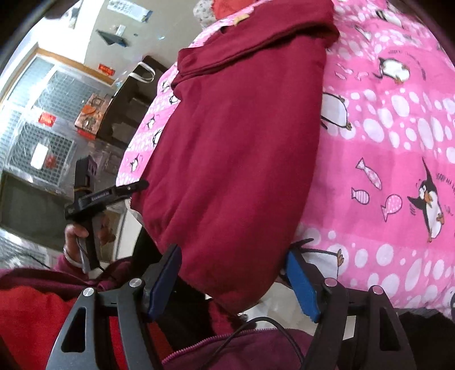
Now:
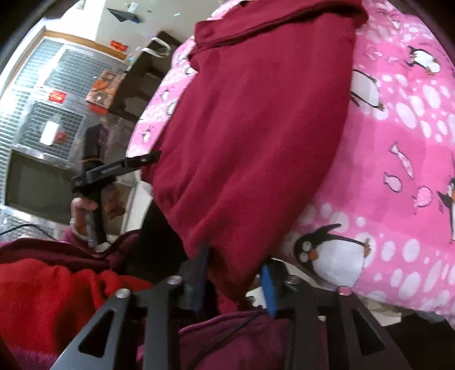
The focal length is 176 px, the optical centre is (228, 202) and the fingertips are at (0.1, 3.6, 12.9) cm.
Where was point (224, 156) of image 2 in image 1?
[207, 186]
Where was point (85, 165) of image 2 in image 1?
[76, 193]
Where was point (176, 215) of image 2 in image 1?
[165, 242]
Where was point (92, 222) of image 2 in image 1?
[85, 249]
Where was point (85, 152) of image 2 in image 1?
[76, 182]
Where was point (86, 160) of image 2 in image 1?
[78, 189]
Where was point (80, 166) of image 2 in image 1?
[72, 194]
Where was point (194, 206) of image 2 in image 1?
[180, 234]
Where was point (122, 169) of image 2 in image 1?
[110, 197]
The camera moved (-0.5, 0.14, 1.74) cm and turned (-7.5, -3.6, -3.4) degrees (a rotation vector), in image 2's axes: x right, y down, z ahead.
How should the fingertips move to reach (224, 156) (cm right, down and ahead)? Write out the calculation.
In image 1: (207, 186)
Lens distortion: small
With the camera's turn undone = (207, 186) rotated by (7.5, 3.6, 3.4) degrees = (220, 162)
Shift in y = 162 − 156 = 6 px, too small to triangulate
Depth ≈ 14.4 cm
Right of the camera = (x − centre x) × depth ÷ focal length = (224 − 228) × 14.4 ÷ 176 = -0.3 cm
Down from the camera = (y − centre y) × depth ÷ focal length = (156 − 202) × 14.4 ÷ 176 = -3.8 cm
Offset = (right, down, depth) − fingertips = (-0.3, -3.8, 14.4) − (0.1, 3.6, 12.9) = (-0.4, -7.4, 1.5) cm
Between the fingers? no
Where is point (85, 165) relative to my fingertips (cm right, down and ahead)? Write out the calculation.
In image 1: (76, 193)
Lens distortion: too large to triangulate
Depth ≈ 20.5 cm
Right of the camera ≈ -22.6 cm
Down from the camera ≈ -5.8 cm
Offset = (right, down, depth) − fingertips = (-22.6, -5.8, 20.5) − (0.1, 3.6, 12.9) = (-22.7, -9.4, 7.6) cm
Between the fingers? no
